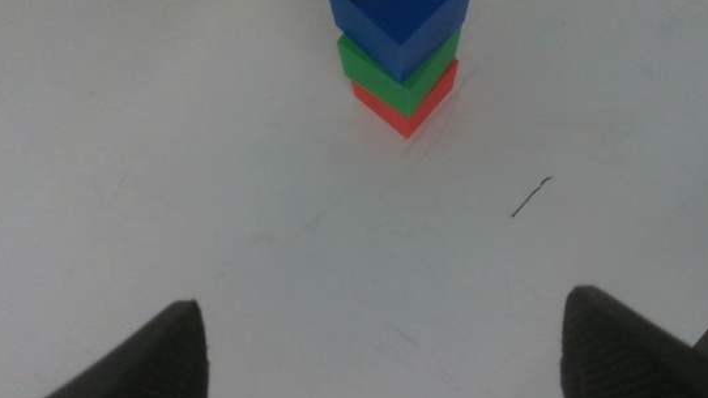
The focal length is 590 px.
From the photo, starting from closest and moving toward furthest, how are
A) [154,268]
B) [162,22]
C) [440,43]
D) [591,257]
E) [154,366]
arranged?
[154,366]
[440,43]
[591,257]
[154,268]
[162,22]

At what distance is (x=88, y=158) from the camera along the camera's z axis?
0.441 meters

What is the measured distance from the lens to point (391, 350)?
39.0 centimetres

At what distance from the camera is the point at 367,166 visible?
0.414 meters

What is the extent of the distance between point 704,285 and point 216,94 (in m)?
0.357

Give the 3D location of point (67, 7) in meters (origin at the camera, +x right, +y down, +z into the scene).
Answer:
(-0.221, -0.149, 0.466)

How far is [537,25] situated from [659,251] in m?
0.176

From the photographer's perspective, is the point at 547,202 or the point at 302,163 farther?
the point at 302,163

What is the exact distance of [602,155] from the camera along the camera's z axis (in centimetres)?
39.5

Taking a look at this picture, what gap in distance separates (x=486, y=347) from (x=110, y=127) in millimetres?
310

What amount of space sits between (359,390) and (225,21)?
0.933 ft

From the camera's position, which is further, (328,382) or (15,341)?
(15,341)

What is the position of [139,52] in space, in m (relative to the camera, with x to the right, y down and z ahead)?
(-0.161, -0.110, 0.451)

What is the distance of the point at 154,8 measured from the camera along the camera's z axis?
45.7 centimetres

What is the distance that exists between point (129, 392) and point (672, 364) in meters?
0.078

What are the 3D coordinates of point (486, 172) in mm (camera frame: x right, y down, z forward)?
(91, -18, 403)

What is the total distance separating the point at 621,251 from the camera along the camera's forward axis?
1.255 ft

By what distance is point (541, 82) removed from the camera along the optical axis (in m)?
0.409

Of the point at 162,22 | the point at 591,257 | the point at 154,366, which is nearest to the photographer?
the point at 154,366

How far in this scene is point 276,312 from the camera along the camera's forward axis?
403 millimetres

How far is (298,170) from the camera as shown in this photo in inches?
16.51

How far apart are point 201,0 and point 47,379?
0.960 feet
